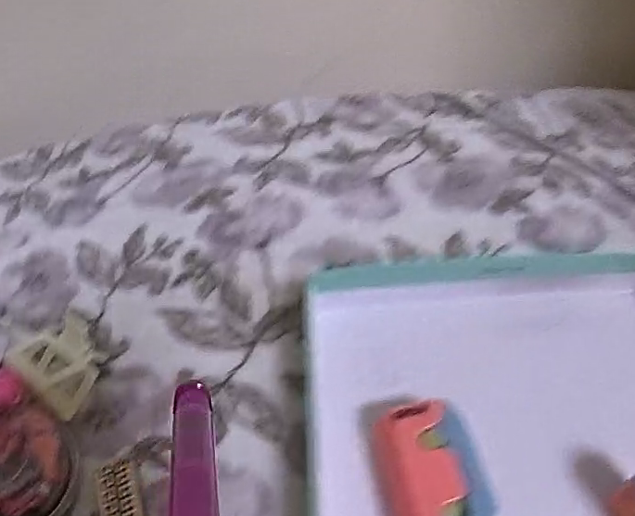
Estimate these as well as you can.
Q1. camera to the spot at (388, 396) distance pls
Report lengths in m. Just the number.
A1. 0.282

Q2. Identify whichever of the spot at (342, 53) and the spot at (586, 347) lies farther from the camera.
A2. spot at (342, 53)

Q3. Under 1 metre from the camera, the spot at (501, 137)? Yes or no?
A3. Yes

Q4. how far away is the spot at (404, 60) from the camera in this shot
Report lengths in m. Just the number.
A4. 0.484

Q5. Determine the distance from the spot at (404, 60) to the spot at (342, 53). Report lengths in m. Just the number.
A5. 0.055

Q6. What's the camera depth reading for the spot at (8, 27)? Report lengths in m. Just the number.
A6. 0.425

